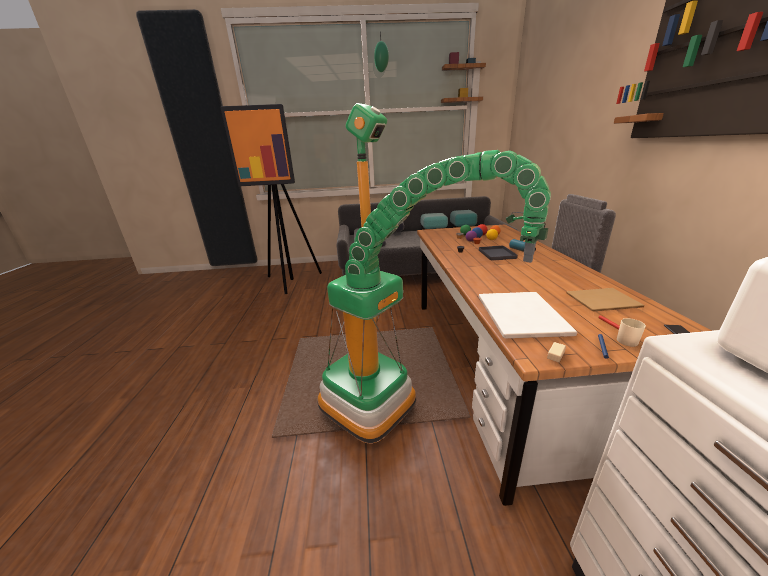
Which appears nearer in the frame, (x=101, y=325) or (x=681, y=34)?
(x=681, y=34)

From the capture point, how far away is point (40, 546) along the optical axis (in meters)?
1.312

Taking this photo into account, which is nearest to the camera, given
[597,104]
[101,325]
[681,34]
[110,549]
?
[110,549]

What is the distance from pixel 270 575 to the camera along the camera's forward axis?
3.897ft

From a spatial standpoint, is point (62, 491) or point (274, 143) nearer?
point (62, 491)

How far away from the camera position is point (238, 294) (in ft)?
11.684

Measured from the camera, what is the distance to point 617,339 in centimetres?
115.1

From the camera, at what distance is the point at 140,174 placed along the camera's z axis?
150.27 inches

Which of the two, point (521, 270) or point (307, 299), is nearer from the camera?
point (521, 270)

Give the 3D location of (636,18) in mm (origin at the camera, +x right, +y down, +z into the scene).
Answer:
(1750, -1868, 2147)

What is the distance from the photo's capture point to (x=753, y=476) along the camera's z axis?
0.545 metres

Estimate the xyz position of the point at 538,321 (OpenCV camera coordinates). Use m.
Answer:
(0.628, 0.136, 1.259)

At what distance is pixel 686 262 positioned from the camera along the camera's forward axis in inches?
76.20

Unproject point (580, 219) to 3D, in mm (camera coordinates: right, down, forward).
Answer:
(1218, -425, 1921)

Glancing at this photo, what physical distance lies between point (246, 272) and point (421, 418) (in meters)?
3.316

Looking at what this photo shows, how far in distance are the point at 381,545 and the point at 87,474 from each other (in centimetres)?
156.4

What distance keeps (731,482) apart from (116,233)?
263.12 inches

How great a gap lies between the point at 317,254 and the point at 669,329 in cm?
387.8

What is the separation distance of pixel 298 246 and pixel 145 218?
77.01 inches

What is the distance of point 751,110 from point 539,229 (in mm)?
1515

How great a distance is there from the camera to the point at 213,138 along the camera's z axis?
12.018 feet

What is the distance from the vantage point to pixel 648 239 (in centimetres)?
218.1

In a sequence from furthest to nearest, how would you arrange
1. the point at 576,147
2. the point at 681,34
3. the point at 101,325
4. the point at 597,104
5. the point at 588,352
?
1. the point at 101,325
2. the point at 576,147
3. the point at 597,104
4. the point at 681,34
5. the point at 588,352
